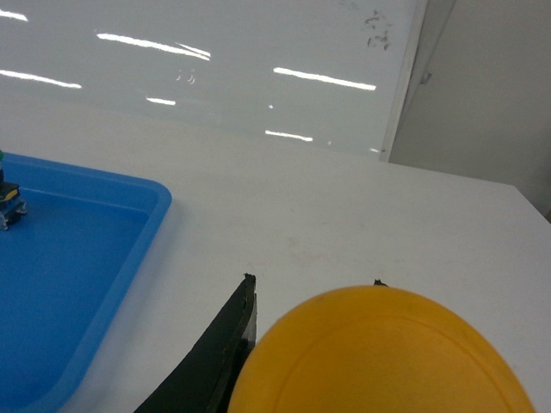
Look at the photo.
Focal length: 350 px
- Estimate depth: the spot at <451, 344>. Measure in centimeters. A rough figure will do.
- approximately 6 cm
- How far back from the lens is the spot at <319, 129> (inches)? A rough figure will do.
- approximately 25 in
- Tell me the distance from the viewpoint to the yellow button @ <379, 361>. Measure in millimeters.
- approximately 63 mm
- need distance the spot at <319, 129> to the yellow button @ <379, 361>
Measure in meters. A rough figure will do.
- approximately 0.59 m
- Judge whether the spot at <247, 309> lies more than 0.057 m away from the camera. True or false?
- true
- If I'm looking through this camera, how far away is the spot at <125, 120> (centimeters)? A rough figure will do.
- approximately 57 cm
